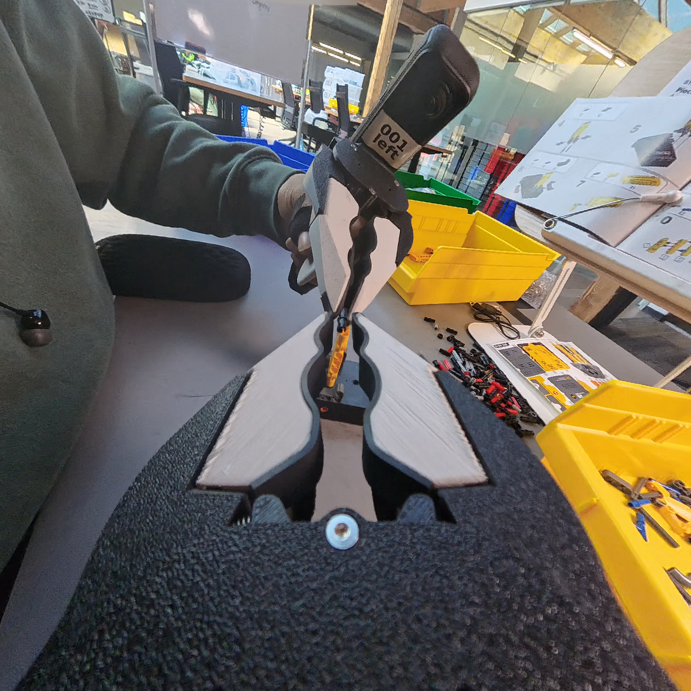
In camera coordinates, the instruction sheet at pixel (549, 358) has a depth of 15.8 in.
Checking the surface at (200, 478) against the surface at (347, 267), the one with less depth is the surface at (200, 478).
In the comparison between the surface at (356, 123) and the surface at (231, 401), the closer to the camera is the surface at (231, 401).
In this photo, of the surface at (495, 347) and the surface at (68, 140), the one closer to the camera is the surface at (68, 140).
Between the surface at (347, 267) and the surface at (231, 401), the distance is 4.3 in.
